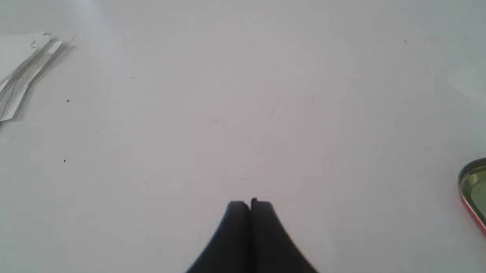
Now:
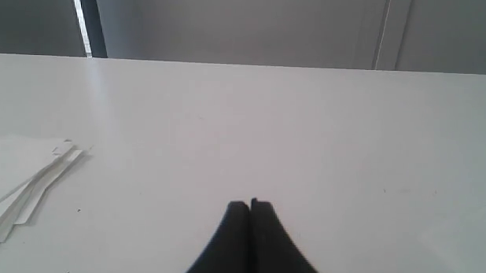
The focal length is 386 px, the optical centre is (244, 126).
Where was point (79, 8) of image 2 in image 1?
out of view
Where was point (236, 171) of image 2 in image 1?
[236, 44]
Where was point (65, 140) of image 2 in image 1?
[44, 33]
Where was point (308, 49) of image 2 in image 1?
out of view
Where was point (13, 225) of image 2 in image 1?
[0, 122]
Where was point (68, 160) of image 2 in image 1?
[48, 52]
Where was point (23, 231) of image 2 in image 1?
[11, 127]
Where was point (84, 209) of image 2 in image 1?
[73, 99]
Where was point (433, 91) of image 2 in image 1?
out of view
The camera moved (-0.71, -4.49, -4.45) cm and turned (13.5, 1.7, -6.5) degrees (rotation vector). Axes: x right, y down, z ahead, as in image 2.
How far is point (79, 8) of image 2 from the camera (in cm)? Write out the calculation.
In image 1: out of view, so can't triangulate
Depth by eye ≈ 92.7 cm
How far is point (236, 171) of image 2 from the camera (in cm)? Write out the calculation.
In image 1: (236, 44)
Lens distortion: small
With the camera's turn undone = (236, 44) rotated by (-13.5, -1.7, 6.5) degrees = (229, 135)
Shift in y = 135 - 171 = -36 px
Pixels from centre = 135 - 126 = 9 px
Depth = (focal length × move down - pixels from centre × move ahead) / shift = (386 × (-4.49) - 9 × (-4.45)) / (-36) = (-1733.14 - (-40.05)) / (-36) = -1693.09 / (-36) = 47.0 cm
